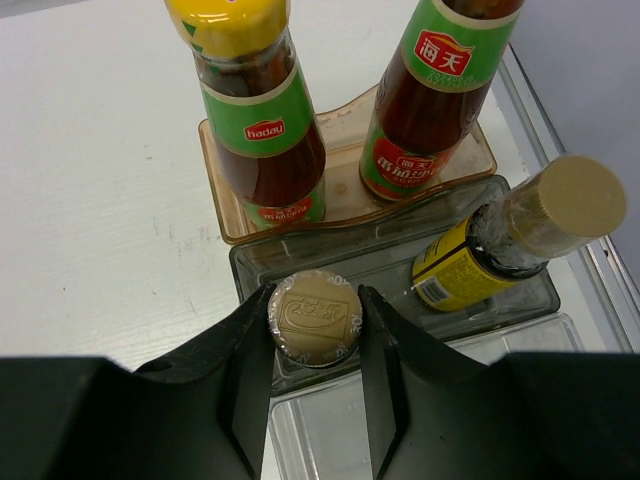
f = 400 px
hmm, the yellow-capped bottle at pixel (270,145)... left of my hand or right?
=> Left.
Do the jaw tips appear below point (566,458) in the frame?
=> No.
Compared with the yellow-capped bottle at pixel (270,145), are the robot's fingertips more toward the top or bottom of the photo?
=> Bottom.
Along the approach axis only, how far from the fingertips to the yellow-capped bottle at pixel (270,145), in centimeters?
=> About 4.0 centimeters.
